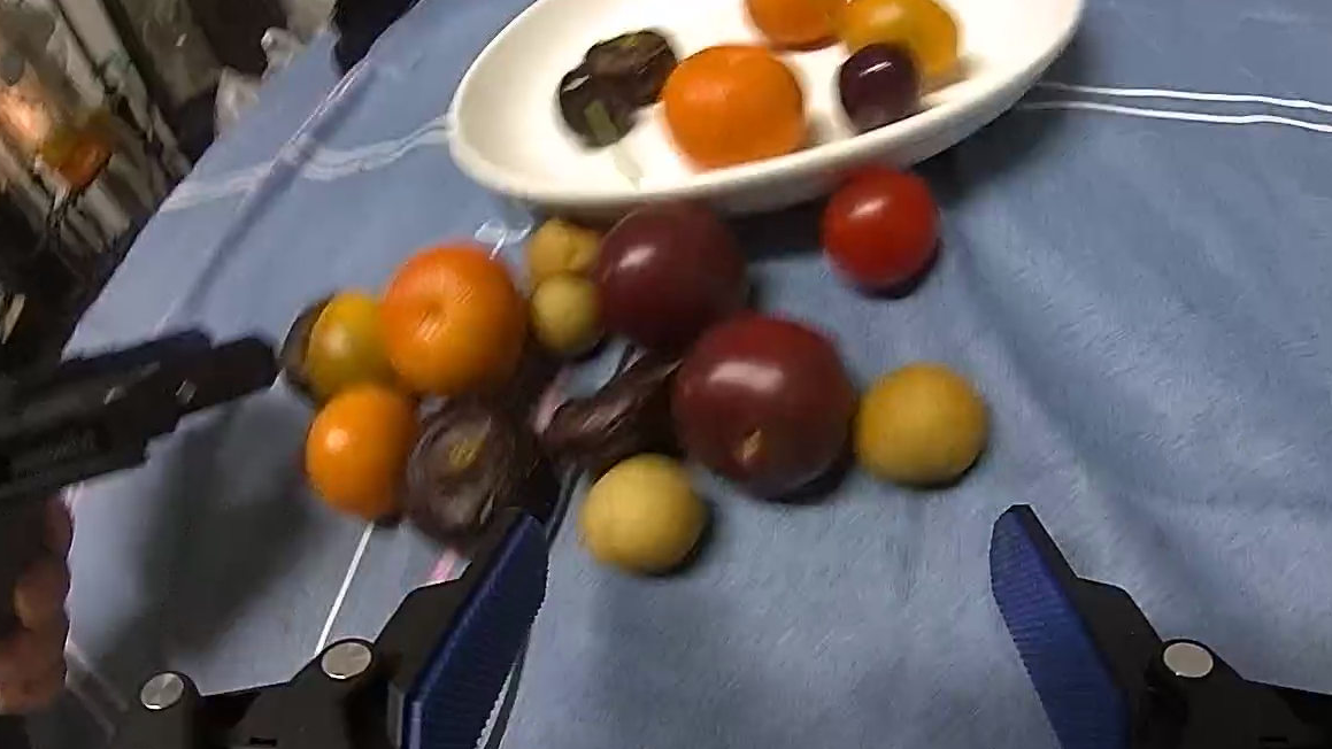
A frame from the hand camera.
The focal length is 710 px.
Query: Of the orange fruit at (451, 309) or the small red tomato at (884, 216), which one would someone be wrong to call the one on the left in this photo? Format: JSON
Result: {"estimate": "the small red tomato"}
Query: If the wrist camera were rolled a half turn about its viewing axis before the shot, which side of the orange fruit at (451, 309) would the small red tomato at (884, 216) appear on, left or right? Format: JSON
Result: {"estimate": "left"}
